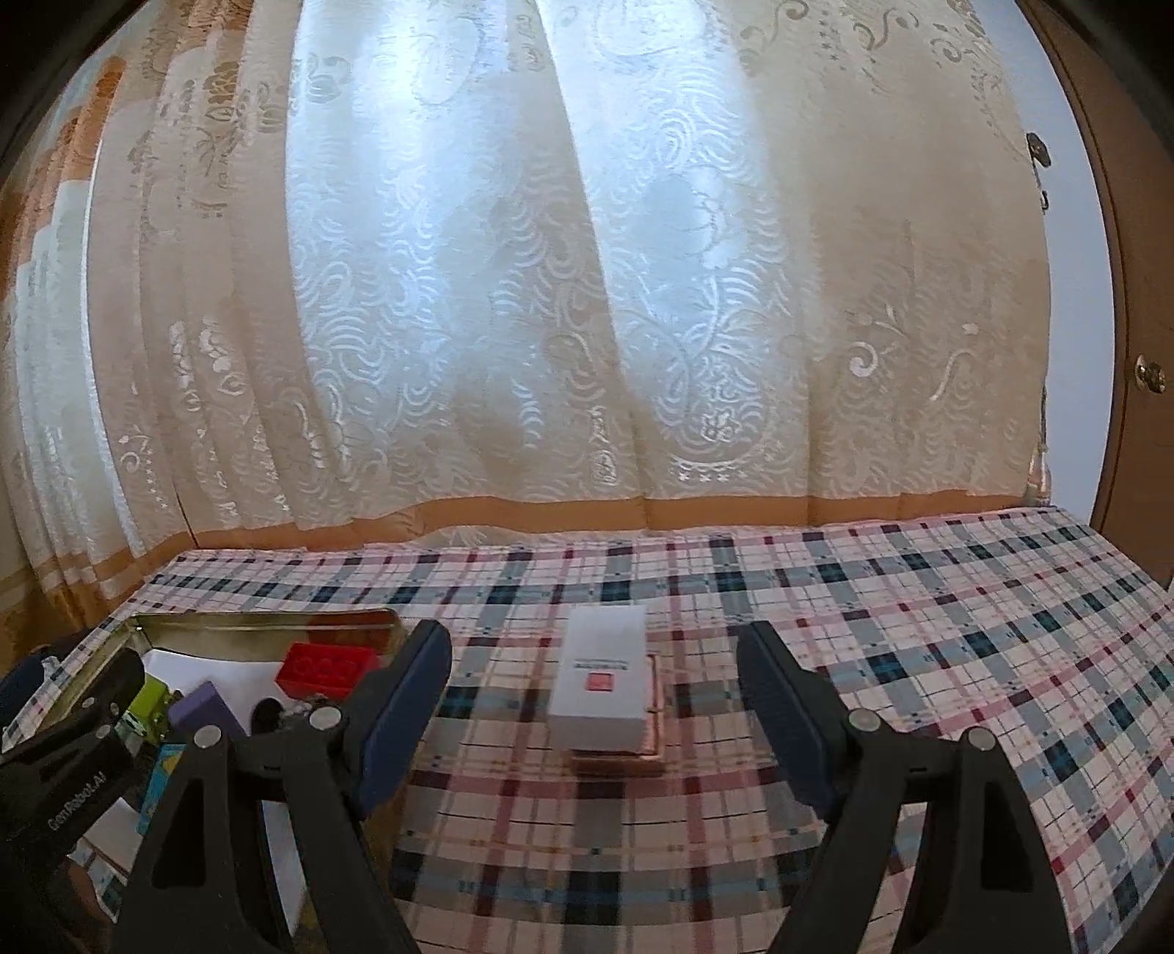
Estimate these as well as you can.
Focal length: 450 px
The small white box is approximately 1.6 inches in width.
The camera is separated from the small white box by 7.0 inches.
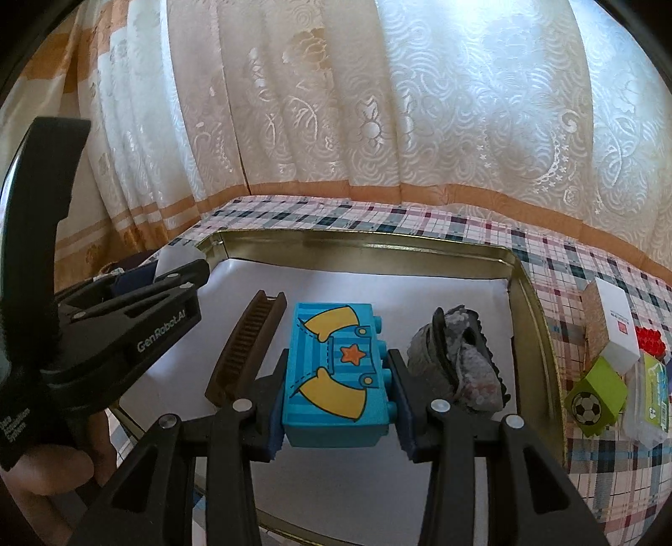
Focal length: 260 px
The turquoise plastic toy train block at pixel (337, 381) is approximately 1.6 inches in width.
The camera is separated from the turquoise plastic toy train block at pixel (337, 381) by 3.7 inches.
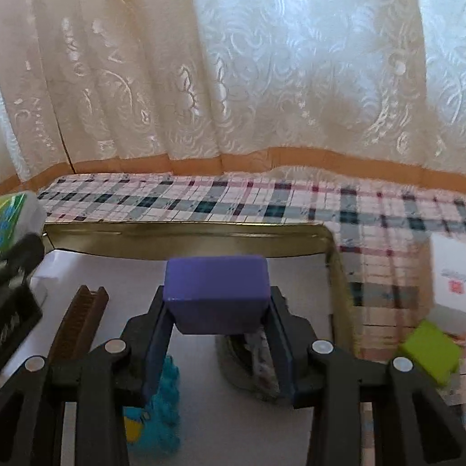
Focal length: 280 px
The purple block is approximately 1.5 inches in width.
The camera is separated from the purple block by 3.8 inches.
